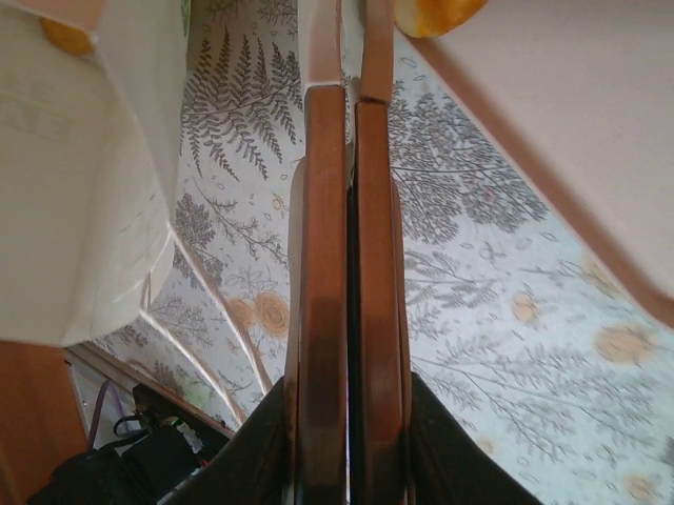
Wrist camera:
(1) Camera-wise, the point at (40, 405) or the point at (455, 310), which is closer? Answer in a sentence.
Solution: The point at (455, 310) is closer to the camera.
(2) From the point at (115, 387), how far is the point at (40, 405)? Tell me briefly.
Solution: Estimated: 18.7 cm.
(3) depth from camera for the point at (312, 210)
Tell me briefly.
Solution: Maybe 7.7 cm.
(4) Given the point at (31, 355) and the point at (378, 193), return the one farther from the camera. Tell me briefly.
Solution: The point at (31, 355).
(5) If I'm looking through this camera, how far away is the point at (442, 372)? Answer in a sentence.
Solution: I'd say 25.6 cm.
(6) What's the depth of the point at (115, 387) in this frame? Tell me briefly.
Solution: Somewhere near 55.7 cm.
